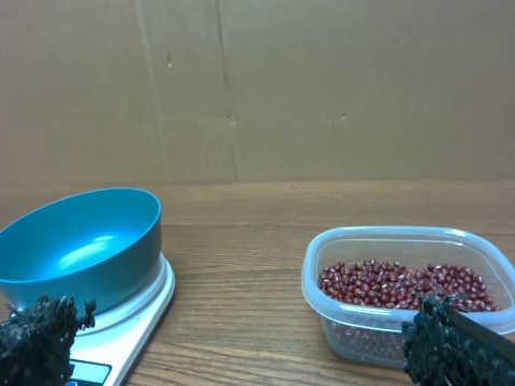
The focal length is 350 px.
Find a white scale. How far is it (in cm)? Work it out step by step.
Position in the image: (107, 346)
Edge pixels: (103, 313), (147, 339)
Size in pixels = √((147 - 103)² + (339 - 313)²) = 51 px
True size ≈ 4.7 cm
Distance from the camera = focal length × true size / size in pixels = 350 × 4.7 / 51 = 32.3 cm
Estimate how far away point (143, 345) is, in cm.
32.7
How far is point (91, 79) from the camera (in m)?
0.64
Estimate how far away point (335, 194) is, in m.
0.57
